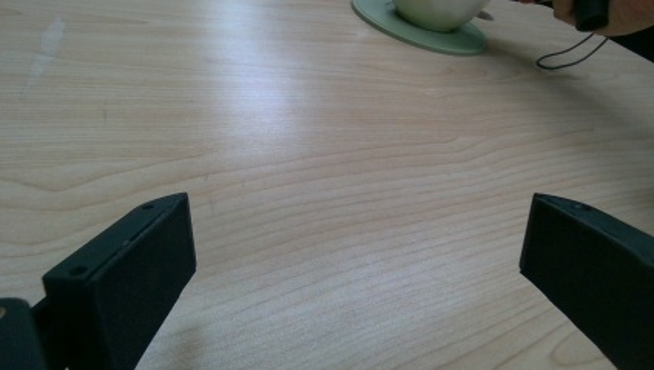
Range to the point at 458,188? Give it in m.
0.192 metres
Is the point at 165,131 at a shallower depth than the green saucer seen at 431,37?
Yes
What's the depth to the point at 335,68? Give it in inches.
10.1 inches
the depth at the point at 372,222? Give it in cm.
16.0 centimetres
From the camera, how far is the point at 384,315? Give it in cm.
13.0 centimetres
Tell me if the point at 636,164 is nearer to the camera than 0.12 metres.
No
